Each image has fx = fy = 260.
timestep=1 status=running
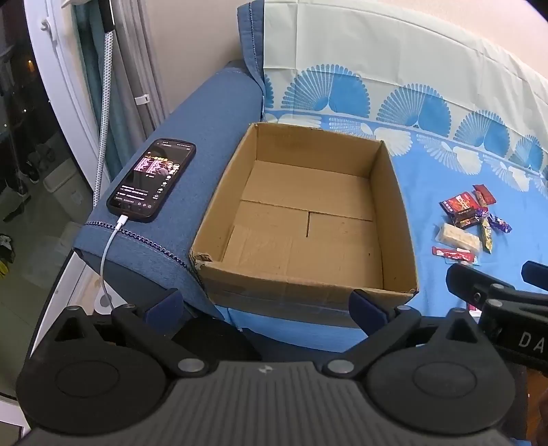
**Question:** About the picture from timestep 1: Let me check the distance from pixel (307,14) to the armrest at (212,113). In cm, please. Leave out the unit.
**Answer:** 43.6

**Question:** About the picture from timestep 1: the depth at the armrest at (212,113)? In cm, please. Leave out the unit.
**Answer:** 48.9

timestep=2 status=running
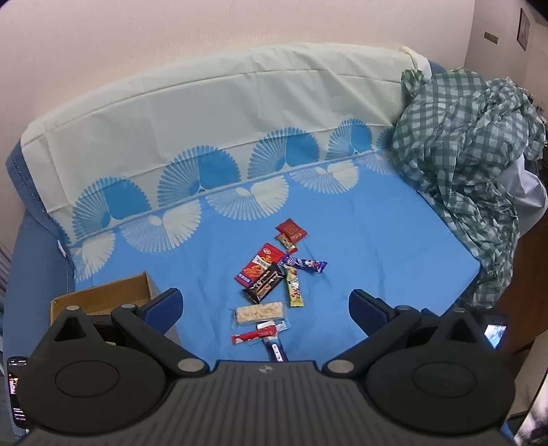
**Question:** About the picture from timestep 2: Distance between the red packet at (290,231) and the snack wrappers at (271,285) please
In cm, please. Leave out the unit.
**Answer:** 18.5

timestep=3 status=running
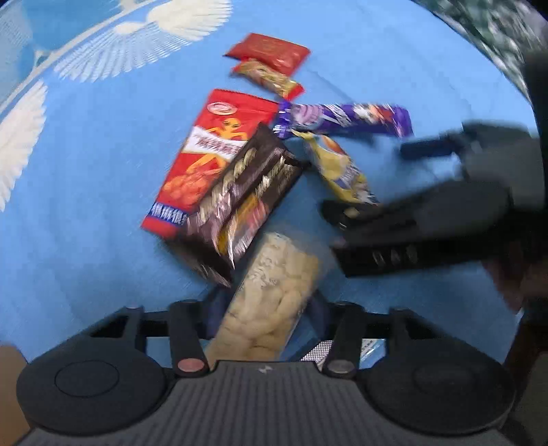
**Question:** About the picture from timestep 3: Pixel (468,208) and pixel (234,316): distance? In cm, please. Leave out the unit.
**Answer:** 11.7

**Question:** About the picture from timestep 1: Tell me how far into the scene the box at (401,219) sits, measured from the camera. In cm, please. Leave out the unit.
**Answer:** 35.2

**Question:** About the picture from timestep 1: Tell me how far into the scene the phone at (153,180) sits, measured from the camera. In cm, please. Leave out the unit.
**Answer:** 32.6

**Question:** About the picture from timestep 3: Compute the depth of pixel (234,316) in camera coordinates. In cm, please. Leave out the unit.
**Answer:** 12.3

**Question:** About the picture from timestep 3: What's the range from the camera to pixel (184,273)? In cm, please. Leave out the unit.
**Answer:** 15.9

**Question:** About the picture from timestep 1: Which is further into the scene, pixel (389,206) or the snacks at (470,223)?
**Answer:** snacks at (470,223)

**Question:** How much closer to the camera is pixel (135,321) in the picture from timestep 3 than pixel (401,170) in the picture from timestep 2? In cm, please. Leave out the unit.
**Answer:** 82.2

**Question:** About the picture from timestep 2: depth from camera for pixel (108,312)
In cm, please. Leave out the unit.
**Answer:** 53.2

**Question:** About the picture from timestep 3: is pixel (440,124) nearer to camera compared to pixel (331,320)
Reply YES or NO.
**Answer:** NO.

